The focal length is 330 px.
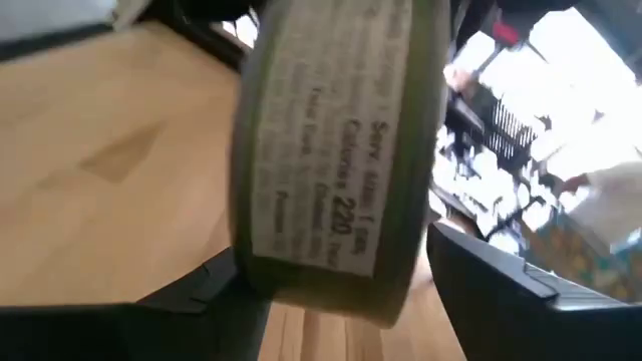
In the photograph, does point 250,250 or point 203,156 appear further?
point 203,156

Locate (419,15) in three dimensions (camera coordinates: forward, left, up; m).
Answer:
(0.063, -0.018, 0.032)

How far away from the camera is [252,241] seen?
0.223 ft

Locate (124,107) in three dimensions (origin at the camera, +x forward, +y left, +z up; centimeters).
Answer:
(33.8, 21.2, 7.8)

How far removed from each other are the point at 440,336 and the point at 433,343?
0.023m

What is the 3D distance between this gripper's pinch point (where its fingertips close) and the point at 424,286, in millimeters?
385

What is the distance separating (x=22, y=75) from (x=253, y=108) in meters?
0.349

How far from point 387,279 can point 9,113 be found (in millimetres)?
328

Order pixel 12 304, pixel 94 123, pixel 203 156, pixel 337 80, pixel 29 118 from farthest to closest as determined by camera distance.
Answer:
pixel 203 156 > pixel 94 123 > pixel 29 118 > pixel 12 304 > pixel 337 80

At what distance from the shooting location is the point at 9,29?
0.316 m

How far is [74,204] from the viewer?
9.16 inches

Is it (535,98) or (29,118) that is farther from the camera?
(535,98)

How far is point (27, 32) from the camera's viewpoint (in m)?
0.329

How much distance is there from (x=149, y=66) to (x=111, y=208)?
0.844 ft

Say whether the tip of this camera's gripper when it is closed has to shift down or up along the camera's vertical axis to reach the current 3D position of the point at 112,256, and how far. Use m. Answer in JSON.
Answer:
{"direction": "down", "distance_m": 0.032}

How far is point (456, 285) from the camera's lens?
0.286 feet

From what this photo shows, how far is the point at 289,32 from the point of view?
6.5cm

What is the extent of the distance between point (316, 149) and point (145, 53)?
1.591 ft

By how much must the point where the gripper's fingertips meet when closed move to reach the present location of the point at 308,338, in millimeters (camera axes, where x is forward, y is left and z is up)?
(164, 27, -112)

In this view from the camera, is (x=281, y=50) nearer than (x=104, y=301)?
Yes

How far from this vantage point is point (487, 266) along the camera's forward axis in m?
0.074

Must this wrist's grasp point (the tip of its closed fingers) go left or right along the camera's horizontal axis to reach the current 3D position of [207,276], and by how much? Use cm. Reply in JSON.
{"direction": "left", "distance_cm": 3.6}

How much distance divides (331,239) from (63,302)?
205 mm

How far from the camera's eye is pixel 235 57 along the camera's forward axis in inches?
22.58

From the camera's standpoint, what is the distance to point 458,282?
0.086 metres

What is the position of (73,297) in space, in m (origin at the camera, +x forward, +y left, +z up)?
(0.192, 0.151, -0.068)

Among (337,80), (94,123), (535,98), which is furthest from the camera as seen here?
(535,98)
